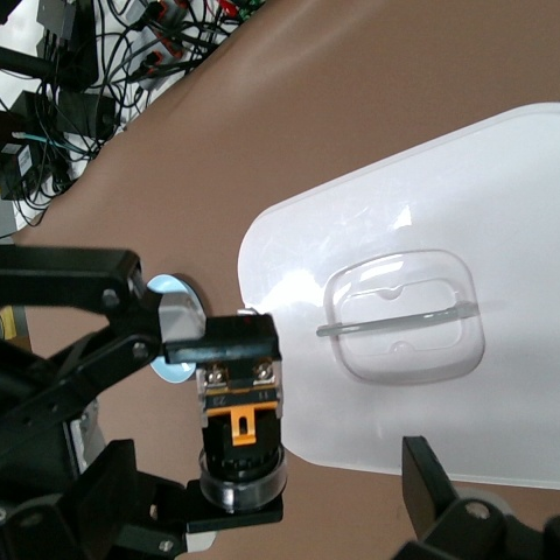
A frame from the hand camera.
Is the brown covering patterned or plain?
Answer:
Plain, with no pattern
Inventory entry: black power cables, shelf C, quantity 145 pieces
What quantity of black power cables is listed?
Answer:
145 pieces
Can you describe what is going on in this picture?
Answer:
Black robot parts reach over a brown surface, next to a small black device with an orange piece and a metal ring. A shiny white board with a clear plastic item on it lies to the right. A tangle of black cables and boxes fills the top left corner.
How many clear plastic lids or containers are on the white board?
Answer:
There is one clear plastic piece on the white board.
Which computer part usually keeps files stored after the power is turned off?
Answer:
The hard drive or SSD
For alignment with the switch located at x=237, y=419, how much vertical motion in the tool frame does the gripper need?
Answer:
On the wrist cam picture, the switch located at x=237, y=419 is away from where the fingers aim, vertically, by 1.1 cm up.
